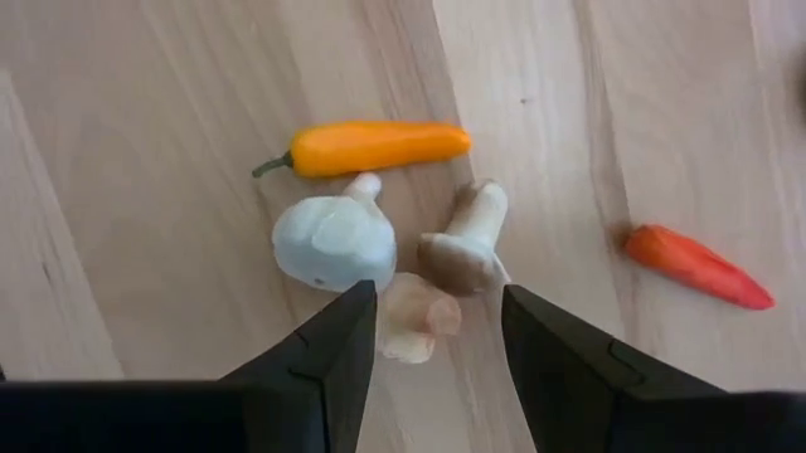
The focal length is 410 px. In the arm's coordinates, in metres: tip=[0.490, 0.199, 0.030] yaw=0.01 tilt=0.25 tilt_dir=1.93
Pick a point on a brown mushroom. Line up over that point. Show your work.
Brown mushroom: pixel (465, 239)
Spot straight below the gripper: (445, 284)
Error right in the picture ≈ 0.006 m
Error up in the picture ≈ 0.014 m
Picture right, in the arm's axes = (cos(yaw), sin(yaw)) = (cos(0.01), sin(0.01)) = (1.000, 0.010)
Picture up, in the arm's axes = (-sin(yaw), cos(yaw)) = (-0.010, 1.000)
Move = error right × picture right + error up × picture up = 0.006 × (1.000, 0.010) + 0.014 × (-0.010, 1.000) = (0.006, 0.014) m
Goal = tip + move = (0.490, 0.199) + (0.006, 0.014) = (0.496, 0.213) m
Length of the move = √(0.006² + 0.014²) = 0.015 m
Already lined up (within 0.02 m)? 0.015 < 0.02, so yes
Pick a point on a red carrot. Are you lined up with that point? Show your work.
Red carrot: pixel (695, 267)
Spot straight below the gripper: (445, 284)
Error right in the picture ≈ 0.078 m
Error up in the picture ≈ 0.004 m
Picture right, in the arm's axes = (cos(yaw), sin(yaw)) = (cos(0.01), sin(0.01)) = (1.000, 0.010)
Picture up, in the arm's axes = (-sin(yaw), cos(yaw)) = (-0.010, 1.000)
Move = error right × picture right + error up × picture up = 0.078 × (1.000, 0.010) + 0.004 × (-0.010, 1.000) = (0.078, 0.005) m
Goal = tip + move = (0.490, 0.199) + (0.078, 0.005) = (0.568, 0.204) m
Length of the move = √(0.078² + 0.005²) = 0.078 m
Lined up (within 0.02 m)? 0.078 ≥ 0.02, so no
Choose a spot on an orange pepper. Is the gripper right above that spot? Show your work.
Orange pepper: pixel (367, 146)
Spot straight below the gripper: (445, 284)
Error right in the picture ≈ -0.024 m
Error up in the picture ≈ 0.041 m
Picture right, in the arm's axes = (cos(yaw), sin(yaw)) = (cos(0.01), sin(0.01)) = (1.000, 0.010)
Picture up, in the arm's axes = (-sin(yaw), cos(yaw)) = (-0.010, 1.000)
Move = error right × picture right + error up × picture up = -0.024 × (1.000, 0.010) + 0.041 × (-0.010, 1.000) = (-0.024, 0.041) m
Goal = tip + move = (0.490, 0.199) + (-0.024, 0.041) = (0.466, 0.240) m
Length of the move = √((-0.024)² + 0.041²) = 0.048 m
Lined up (within 0.02 m)? 0.048 ≥ 0.02, so no
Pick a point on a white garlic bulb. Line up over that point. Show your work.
White garlic bulb: pixel (334, 243)
Spot straight below the gripper: (445, 284)
Error right in the picture ≈ -0.029 m
Error up in the picture ≈ 0.014 m
Picture right, in the arm's axes = (cos(yaw), sin(yaw)) = (cos(0.01), sin(0.01)) = (1.000, 0.010)
Picture up, in the arm's axes = (-sin(yaw), cos(yaw)) = (-0.010, 1.000)
Move = error right × picture right + error up × picture up = -0.029 × (1.000, 0.010) + 0.014 × (-0.010, 1.000) = (-0.029, 0.014) m
Goal = tip + move = (0.490, 0.199) + (-0.029, 0.014) = (0.461, 0.213) m
Length of the move = √((-0.029)² + 0.014²) = 0.032 m
Already lined up (within 0.02 m)? 0.032 ≥ 0.02, so no
